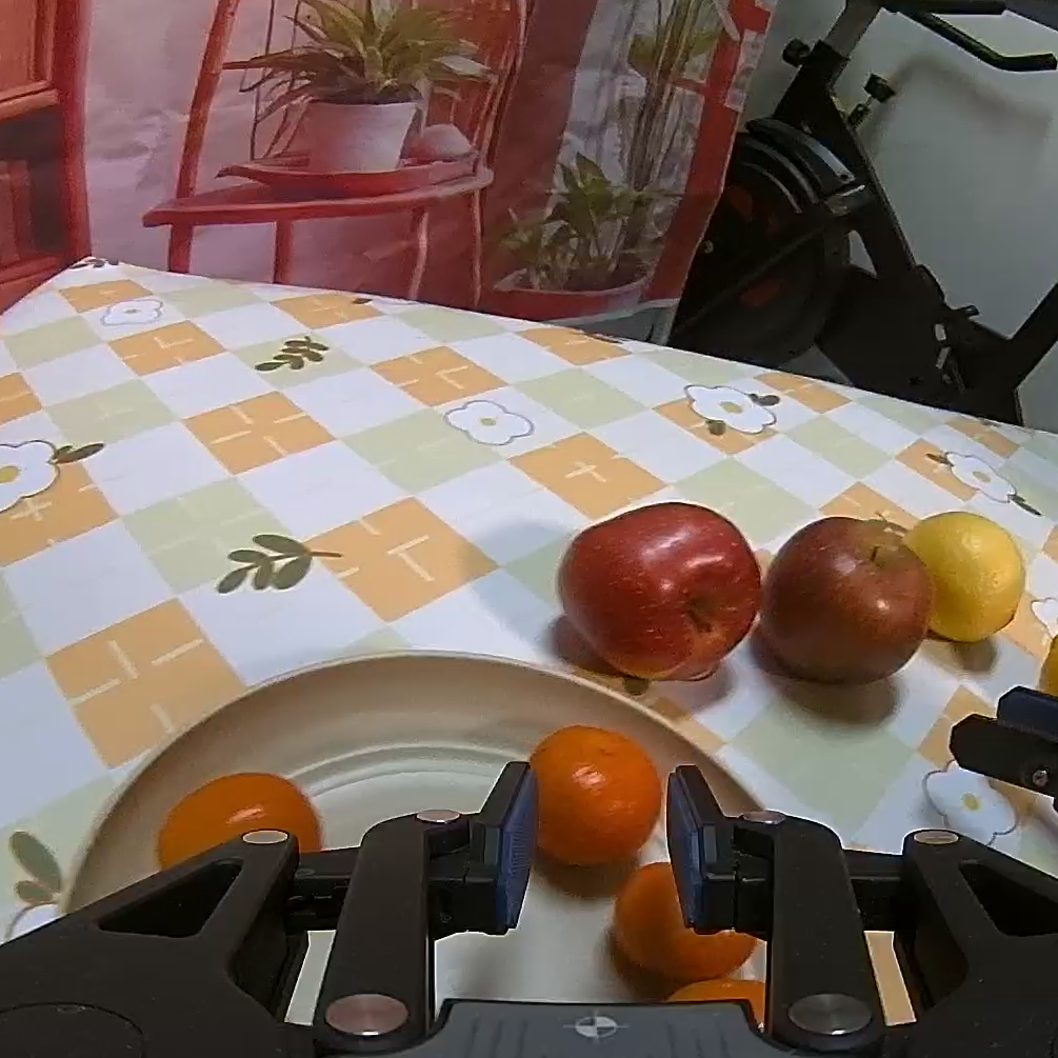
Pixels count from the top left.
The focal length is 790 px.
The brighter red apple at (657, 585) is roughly 6.1 cm across.
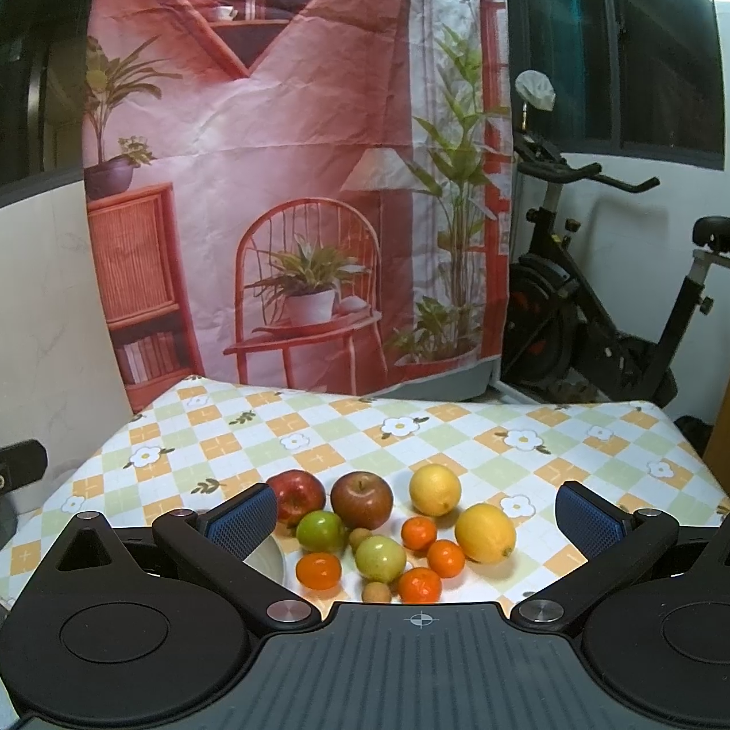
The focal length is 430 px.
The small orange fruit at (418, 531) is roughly 3.6 cm across.
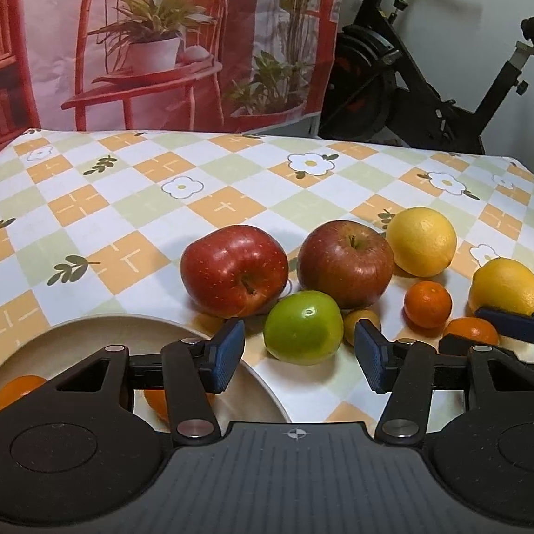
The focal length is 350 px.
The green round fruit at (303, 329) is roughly 4.6 cm across.
